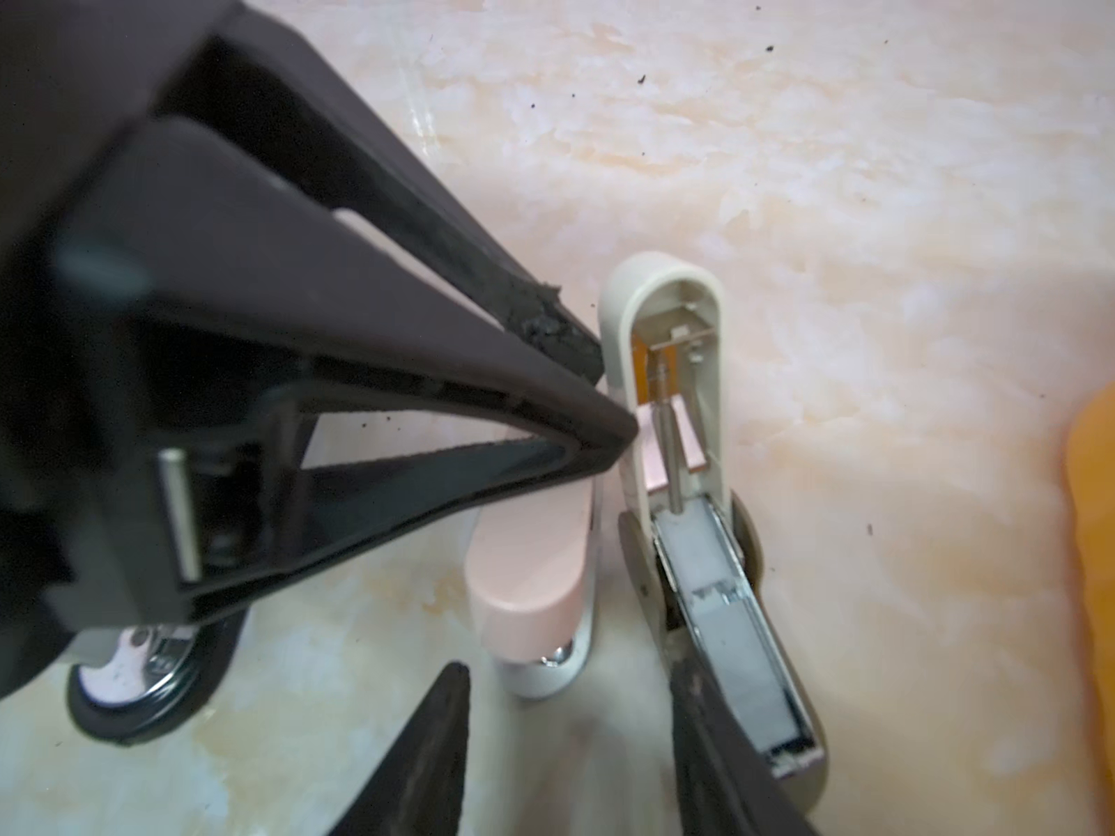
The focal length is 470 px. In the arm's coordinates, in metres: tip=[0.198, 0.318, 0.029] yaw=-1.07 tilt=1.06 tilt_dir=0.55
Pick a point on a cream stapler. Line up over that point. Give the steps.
Cream stapler: at (727, 615)
Going straight down, the gripper lands at: (569, 697)
Offset right in the picture ≈ 0.036 m
Offset up in the picture ≈ 0.012 m
Picture right, in the arm's axes = (cos(yaw), sin(yaw)) = (cos(-1.07), sin(-1.07)) = (0.480, -0.877)
Picture up, in the arm's axes = (-sin(yaw), cos(yaw)) = (0.877, 0.480)
Move = offset right × picture right + offset up × picture up = 0.036 × (0.480, -0.877) + 0.012 × (0.877, 0.480) = (0.028, -0.026) m
Goal = tip + move = (0.198, 0.318) + (0.028, -0.026) = (0.226, 0.292) m
Distance to move = √(0.028² + (-0.026)²) = 0.038 m
Already lined up (within 0.02 m)? 0.038 ≥ 0.02, so no
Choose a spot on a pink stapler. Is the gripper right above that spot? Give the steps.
Pink stapler: at (529, 573)
Going straight down, the gripper lands at: (569, 697)
Offset right in the picture ≈ -0.005 m
Offset up in the picture ≈ 0.016 m
Picture right, in the arm's axes = (cos(yaw), sin(yaw)) = (cos(-1.07), sin(-1.07)) = (0.480, -0.877)
Picture up, in the arm's axes = (-sin(yaw), cos(yaw)) = (0.877, 0.480)
Move = offset right × picture right + offset up × picture up = -0.005 × (0.480, -0.877) + 0.016 × (0.877, 0.480) = (0.012, 0.012) m
Goal = tip + move = (0.198, 0.318) + (0.012, 0.012) = (0.210, 0.330) m
Distance to move = √(0.012² + 0.012²) = 0.017 m
Lined up (within 0.02 m)? 0.017 < 0.02, so yes
